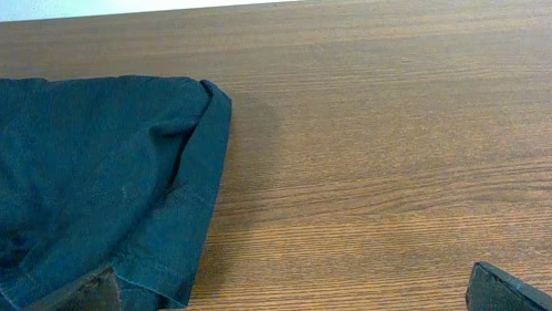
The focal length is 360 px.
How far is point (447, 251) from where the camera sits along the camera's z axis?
24.3cm

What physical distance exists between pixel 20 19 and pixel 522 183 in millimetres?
733

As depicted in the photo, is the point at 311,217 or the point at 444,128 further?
the point at 444,128

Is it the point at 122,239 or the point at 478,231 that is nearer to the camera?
the point at 122,239

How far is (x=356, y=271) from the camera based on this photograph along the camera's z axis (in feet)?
0.785

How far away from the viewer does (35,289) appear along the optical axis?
19.4 centimetres

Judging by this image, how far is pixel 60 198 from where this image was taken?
0.855ft

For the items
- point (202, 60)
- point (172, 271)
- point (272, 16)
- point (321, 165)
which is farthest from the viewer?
point (272, 16)

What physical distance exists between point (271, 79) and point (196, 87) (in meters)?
0.128

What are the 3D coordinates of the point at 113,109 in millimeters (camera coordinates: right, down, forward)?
(-137, -39, 312)

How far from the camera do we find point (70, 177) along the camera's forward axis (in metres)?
0.272

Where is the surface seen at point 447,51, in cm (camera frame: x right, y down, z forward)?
(21.2, -12.8, 43.0)

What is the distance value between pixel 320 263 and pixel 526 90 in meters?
0.300

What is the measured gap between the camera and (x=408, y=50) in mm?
439

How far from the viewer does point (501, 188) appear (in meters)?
0.277

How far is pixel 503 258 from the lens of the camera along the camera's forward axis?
23.5cm

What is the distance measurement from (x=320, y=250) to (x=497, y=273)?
0.179 meters

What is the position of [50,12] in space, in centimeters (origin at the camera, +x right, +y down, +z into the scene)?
(-36.1, -22.9, 59.4)

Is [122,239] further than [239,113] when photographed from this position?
No

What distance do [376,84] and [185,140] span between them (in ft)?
0.748

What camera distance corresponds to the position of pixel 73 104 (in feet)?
1.037

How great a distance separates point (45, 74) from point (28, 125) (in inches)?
7.91

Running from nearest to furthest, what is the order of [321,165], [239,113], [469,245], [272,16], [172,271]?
[172,271], [469,245], [321,165], [239,113], [272,16]
